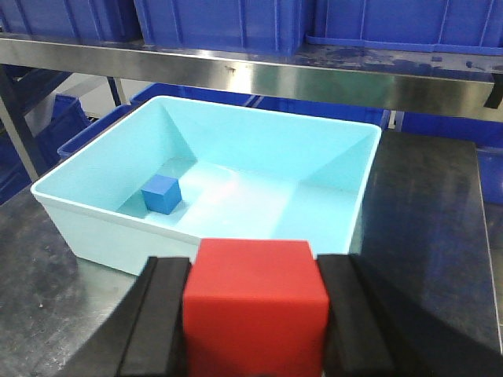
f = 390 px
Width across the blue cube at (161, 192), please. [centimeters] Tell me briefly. That'd be about 5.3 cm.
